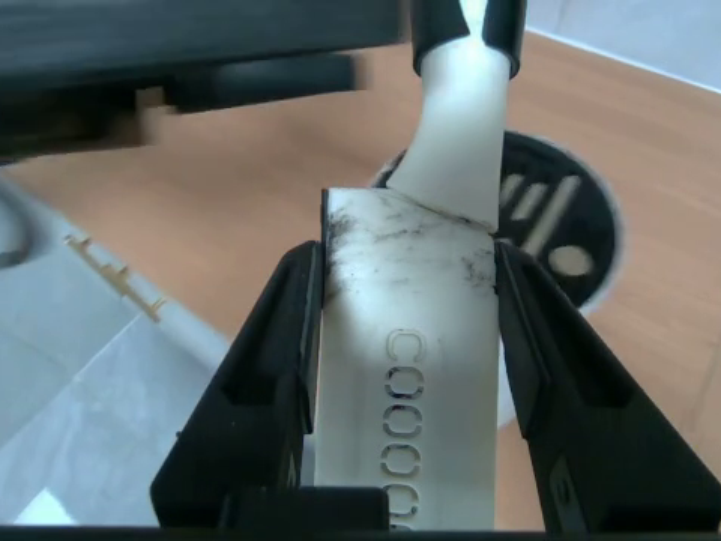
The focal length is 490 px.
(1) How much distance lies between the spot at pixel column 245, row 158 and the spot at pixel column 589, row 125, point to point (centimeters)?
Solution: Best guess: 45.0 cm.
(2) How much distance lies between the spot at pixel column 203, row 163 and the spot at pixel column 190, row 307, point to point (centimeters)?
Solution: Best guess: 22.5 cm.
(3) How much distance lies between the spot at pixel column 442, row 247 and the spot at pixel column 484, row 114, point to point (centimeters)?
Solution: Best guess: 4.1 cm.
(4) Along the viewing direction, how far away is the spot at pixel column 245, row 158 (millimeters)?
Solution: About 650 mm from the camera.
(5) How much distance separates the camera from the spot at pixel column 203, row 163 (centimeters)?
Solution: Roughly 65.1 cm from the viewpoint.
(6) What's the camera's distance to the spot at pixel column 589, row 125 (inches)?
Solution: It's 24.7 in away.
